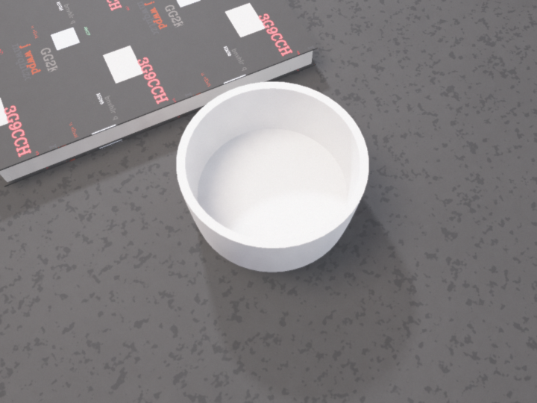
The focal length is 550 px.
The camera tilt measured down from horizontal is 64°.
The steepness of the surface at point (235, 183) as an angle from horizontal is 0°.
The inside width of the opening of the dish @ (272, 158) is 8 cm.
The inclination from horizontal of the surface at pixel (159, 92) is 0°.
